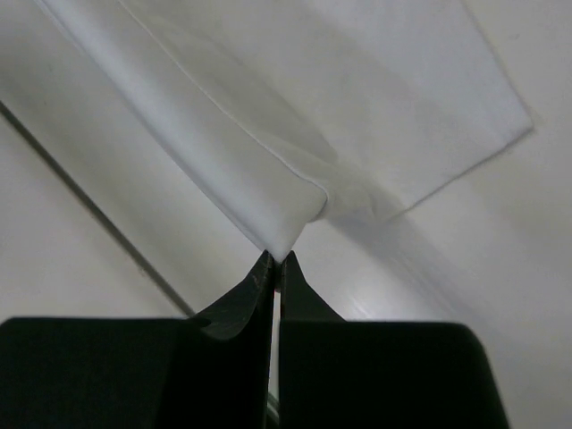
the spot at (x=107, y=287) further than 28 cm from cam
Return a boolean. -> True
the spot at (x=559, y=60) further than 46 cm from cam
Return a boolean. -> False
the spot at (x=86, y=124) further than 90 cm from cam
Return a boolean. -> False
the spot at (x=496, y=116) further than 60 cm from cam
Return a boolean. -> False
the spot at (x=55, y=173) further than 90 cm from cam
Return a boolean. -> False
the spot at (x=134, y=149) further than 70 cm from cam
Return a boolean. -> False
